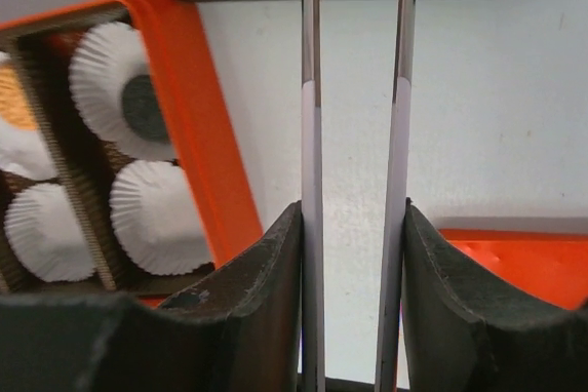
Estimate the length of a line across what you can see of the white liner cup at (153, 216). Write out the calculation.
Real span ~ 9.0 cm
Opposite edges: (135, 161), (173, 274)
Apparent span = sqrt((173 - 135)**2 + (274 - 161)**2) = 119 px
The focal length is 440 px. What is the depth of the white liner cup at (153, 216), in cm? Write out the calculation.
Depth = focal length * real span / apparent span = 440 * 9.0 / 119 = 33.3 cm
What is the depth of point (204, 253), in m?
0.332
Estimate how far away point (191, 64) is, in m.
0.269
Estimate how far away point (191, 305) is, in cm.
7.0
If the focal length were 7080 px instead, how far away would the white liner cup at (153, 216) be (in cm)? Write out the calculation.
Depth = focal length * real span / apparent span = 7080 * 9.0 / 119 = 535.5 cm
